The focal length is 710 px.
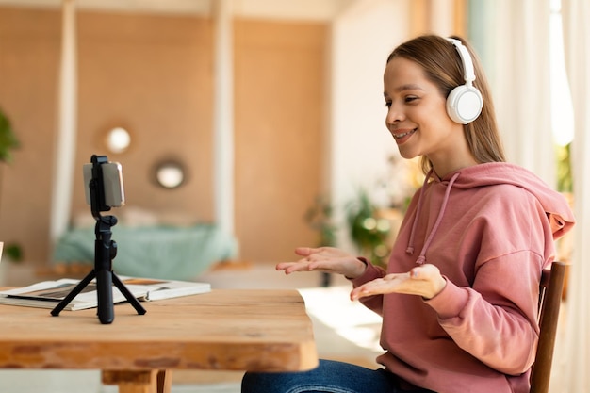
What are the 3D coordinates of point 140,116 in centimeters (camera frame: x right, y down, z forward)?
(-172, -89, 791)

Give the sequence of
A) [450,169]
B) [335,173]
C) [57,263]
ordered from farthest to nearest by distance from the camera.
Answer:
[335,173] > [57,263] > [450,169]

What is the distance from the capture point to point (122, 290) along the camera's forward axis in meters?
1.27

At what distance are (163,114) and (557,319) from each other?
23.2 feet

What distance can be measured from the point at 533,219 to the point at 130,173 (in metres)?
6.95

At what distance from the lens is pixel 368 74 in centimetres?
731

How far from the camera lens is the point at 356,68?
23.9 ft

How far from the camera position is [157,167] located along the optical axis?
26.0 feet

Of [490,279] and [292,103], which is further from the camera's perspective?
[292,103]

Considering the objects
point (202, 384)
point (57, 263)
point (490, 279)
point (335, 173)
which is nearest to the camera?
point (490, 279)

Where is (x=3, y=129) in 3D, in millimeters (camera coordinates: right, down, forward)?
(-2721, -624, 6605)

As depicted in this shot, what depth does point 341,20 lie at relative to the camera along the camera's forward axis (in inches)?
286

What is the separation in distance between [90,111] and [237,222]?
6.69ft

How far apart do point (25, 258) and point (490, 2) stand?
5438 mm

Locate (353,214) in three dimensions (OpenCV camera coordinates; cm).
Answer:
(57, 17, 682)

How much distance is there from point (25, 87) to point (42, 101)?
0.77ft

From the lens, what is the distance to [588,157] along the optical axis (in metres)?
2.52

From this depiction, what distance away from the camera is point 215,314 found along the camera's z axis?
127cm

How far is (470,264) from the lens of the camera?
4.46 feet

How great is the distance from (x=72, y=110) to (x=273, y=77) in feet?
8.48

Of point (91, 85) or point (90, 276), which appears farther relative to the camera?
point (91, 85)

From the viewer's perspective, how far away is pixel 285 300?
144 centimetres
